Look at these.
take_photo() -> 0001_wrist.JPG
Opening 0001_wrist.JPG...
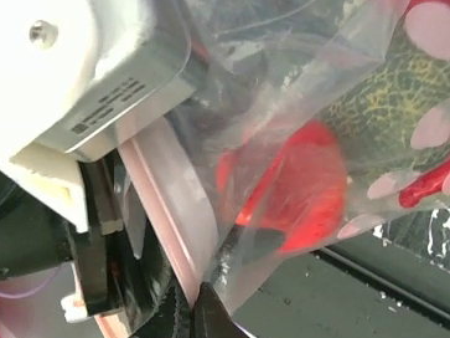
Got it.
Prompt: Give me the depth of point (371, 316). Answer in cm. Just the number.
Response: 41.5

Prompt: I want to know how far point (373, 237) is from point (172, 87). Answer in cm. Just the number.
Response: 34.0

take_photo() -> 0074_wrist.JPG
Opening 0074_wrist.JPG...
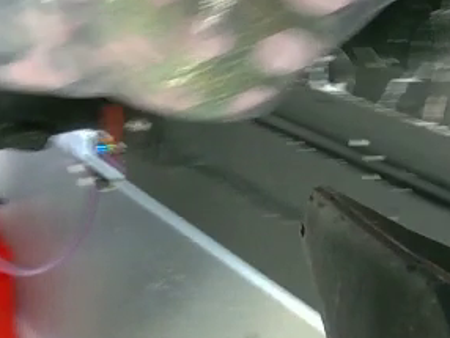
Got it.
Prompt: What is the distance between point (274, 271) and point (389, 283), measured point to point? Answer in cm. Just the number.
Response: 39.6

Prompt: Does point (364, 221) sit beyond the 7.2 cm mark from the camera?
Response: Yes.

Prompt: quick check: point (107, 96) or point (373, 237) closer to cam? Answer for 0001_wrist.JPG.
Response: point (107, 96)

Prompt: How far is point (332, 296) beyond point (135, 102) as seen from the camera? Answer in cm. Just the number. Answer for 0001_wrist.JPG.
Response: 32.8

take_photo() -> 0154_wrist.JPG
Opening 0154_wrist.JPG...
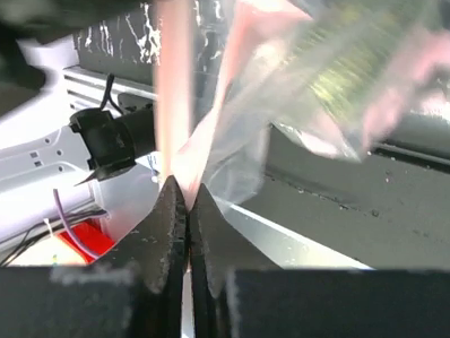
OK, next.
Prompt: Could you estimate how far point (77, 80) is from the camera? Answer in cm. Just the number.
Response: 78.8

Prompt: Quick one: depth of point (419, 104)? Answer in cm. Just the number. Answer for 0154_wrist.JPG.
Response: 35.2

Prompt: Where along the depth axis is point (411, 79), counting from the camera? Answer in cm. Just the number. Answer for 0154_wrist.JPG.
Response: 33.1

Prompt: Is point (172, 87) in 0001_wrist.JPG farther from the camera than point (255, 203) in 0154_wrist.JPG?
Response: No.

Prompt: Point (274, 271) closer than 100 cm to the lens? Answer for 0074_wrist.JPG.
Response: Yes.

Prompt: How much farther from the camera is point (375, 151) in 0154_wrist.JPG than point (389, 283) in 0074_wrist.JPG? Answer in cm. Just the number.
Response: 29.4

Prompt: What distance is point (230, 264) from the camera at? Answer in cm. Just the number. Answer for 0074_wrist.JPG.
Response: 53.2

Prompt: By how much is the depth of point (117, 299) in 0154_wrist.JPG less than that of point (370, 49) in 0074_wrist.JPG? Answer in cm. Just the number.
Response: 36.0

